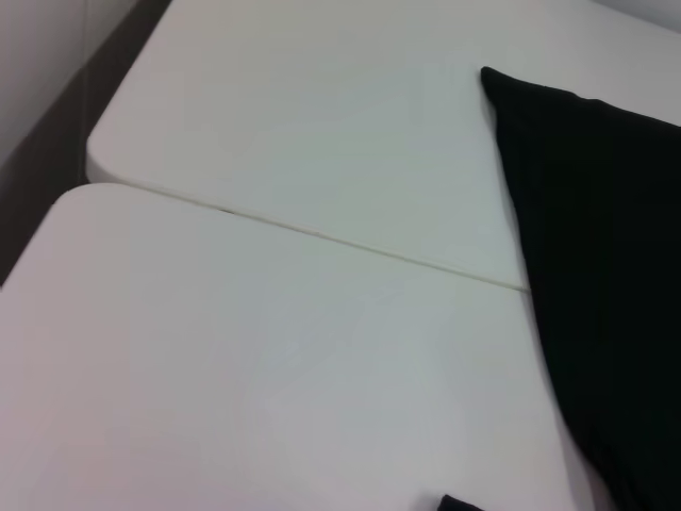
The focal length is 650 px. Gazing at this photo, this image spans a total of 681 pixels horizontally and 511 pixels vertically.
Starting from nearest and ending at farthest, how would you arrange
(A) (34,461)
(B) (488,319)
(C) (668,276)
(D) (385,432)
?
(A) (34,461)
(D) (385,432)
(B) (488,319)
(C) (668,276)

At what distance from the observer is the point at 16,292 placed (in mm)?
271

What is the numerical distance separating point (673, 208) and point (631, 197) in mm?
36

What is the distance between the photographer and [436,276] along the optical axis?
1.167 ft

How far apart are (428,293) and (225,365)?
12.1 cm

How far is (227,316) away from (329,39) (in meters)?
0.306

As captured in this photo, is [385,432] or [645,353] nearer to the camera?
[385,432]

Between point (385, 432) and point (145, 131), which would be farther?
point (145, 131)

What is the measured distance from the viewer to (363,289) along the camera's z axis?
0.332 m

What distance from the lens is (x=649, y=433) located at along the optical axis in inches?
12.38

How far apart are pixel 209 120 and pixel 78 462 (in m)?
0.229

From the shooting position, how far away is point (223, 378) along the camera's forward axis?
270mm

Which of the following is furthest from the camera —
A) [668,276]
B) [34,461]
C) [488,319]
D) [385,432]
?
[668,276]

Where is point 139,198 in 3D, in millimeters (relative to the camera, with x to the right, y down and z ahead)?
(-98, -31, 331)

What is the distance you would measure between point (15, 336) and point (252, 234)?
12.3 cm

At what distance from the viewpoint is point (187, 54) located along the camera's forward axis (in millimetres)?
443

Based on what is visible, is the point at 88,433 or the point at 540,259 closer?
the point at 88,433

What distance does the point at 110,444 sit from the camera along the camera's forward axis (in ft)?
0.776

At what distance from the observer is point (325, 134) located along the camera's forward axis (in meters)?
0.423

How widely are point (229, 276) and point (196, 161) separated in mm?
87

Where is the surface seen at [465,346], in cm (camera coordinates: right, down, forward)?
(6.6, 4.4, 32.4)

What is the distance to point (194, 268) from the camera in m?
0.308

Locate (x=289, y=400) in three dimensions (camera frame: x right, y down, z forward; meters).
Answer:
(-0.018, 0.060, 0.272)
